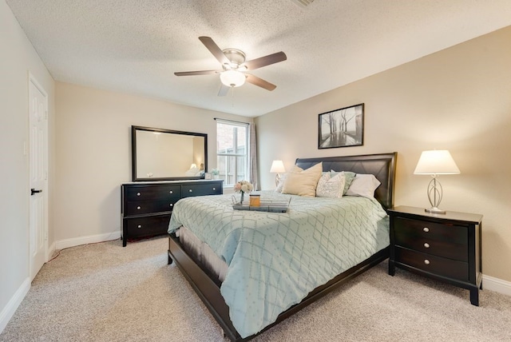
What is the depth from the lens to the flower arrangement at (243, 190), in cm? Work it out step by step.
Edge pixels: (242, 180), (242, 203)
Physical span across the line of sight: about 22.1 cm
Apparent span = 203 - 180 = 23 px
Focal length: about 200 px
Distance = focal length * physical span / apparent span = 200 * 22.1 / 23 = 192.2 cm
